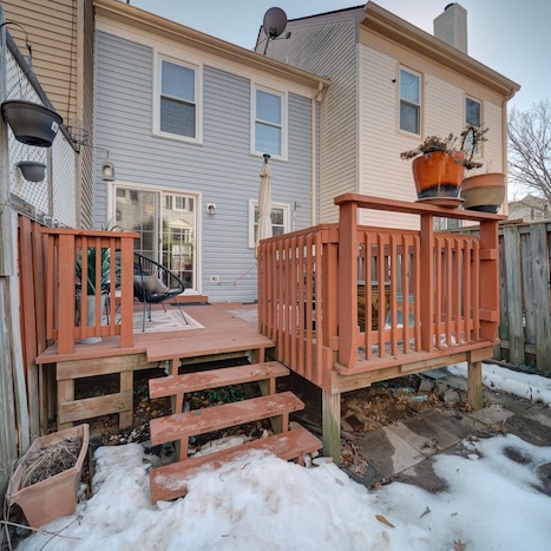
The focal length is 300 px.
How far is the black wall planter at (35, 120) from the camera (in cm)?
182.8
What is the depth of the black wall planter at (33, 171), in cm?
229.8
